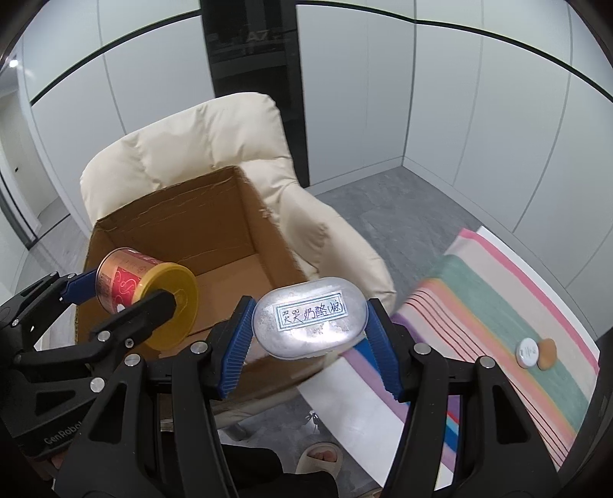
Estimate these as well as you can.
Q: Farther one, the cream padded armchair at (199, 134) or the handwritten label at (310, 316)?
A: the cream padded armchair
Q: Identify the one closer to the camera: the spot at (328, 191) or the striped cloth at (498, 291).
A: the striped cloth at (498, 291)
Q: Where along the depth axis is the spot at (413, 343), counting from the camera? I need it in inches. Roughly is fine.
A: around 3 inches
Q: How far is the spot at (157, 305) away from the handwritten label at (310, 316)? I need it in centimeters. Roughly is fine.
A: around 8 centimeters
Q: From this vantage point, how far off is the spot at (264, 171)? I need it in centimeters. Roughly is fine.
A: around 50 centimeters
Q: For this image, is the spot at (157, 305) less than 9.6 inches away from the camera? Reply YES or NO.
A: YES
